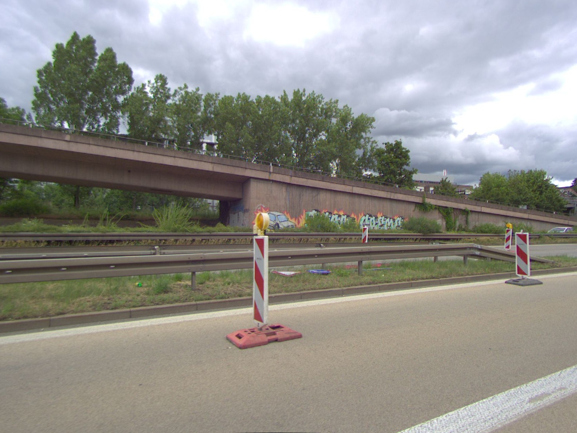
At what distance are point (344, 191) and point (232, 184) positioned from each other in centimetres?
1133

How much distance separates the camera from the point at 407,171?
178 feet

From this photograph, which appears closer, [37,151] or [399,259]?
[399,259]

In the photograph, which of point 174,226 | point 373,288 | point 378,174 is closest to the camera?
point 373,288

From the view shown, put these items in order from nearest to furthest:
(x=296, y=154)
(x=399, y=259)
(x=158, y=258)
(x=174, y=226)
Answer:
(x=158, y=258) < (x=399, y=259) < (x=174, y=226) < (x=296, y=154)

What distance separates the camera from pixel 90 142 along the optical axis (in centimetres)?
2535

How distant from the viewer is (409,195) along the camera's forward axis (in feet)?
130

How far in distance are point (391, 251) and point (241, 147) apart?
144 feet

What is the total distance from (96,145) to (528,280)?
26.7m

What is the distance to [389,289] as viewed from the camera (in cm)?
747

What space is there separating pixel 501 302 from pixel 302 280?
3.70 m

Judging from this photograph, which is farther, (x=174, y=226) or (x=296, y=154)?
(x=296, y=154)

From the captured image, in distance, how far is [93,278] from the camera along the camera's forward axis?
6436mm

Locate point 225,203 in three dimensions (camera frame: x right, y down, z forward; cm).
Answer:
(-657, -128, 3682)

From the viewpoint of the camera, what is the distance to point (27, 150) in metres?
25.6

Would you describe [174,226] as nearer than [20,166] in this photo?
Yes

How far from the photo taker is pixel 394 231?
74.6 ft

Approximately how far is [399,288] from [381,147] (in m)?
52.3

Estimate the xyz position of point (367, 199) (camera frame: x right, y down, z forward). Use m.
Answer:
(8.26, -1.74, 37.49)

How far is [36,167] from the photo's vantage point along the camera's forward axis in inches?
1021

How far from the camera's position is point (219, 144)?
51.4 m

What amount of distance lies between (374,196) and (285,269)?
103ft

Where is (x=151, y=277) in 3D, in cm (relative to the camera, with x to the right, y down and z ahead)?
(-270, 116, 691)
